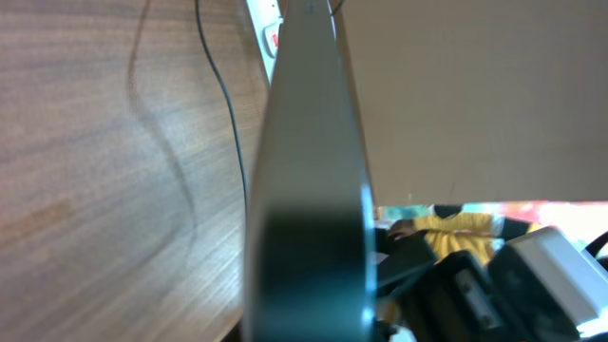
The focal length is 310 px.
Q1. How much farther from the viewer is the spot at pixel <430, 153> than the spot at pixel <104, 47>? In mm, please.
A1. around 557 mm

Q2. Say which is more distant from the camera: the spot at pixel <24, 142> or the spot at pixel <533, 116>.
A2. the spot at pixel <533, 116>

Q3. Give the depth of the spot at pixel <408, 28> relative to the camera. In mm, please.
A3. around 750 mm

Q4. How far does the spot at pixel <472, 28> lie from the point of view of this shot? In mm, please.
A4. around 693 mm

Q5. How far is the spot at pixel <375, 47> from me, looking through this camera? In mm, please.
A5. around 801 mm

